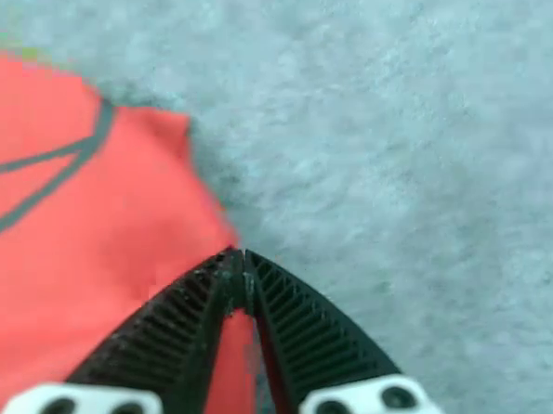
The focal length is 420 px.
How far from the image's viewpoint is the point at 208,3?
0.126 m

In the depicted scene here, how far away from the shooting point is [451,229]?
0.157 meters

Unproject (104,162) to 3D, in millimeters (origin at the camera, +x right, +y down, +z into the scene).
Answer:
(-49, -13, 121)

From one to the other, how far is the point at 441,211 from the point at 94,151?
118 mm

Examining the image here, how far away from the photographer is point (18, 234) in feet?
0.390

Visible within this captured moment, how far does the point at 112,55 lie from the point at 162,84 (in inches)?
0.62

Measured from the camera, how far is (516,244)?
164 millimetres

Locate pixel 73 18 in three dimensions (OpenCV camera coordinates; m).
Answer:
(-0.058, -0.054, 0.119)

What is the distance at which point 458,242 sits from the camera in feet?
0.521

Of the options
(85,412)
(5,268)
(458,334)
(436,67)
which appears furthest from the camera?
(458,334)

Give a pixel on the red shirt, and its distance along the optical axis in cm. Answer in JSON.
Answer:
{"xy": [60, 230], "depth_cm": 12.1}

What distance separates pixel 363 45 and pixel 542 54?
0.068 m

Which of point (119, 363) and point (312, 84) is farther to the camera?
point (312, 84)

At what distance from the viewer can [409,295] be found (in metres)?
0.158

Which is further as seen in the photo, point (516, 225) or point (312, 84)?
point (516, 225)

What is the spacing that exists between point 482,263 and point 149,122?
131 mm

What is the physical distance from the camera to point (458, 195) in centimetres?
15.5

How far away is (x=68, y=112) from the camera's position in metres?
0.117
